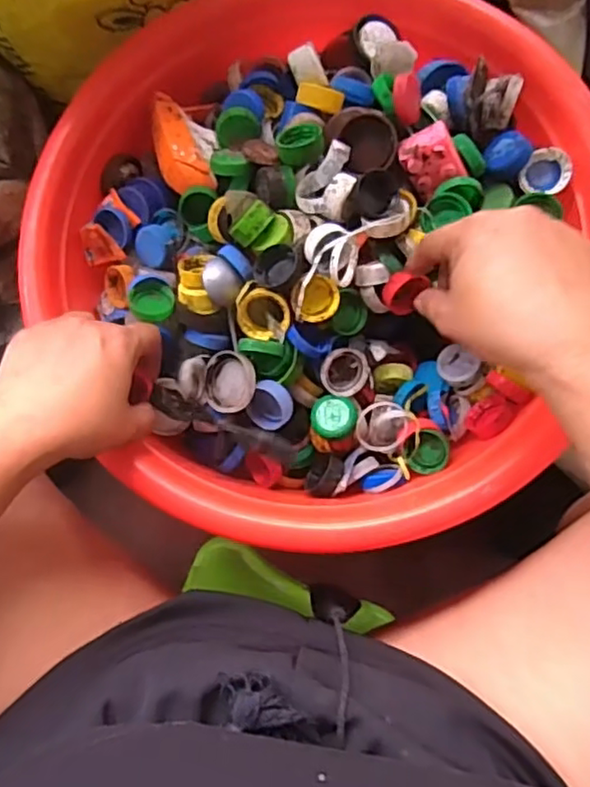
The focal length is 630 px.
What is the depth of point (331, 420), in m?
0.41
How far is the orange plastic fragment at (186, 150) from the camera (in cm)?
45.1
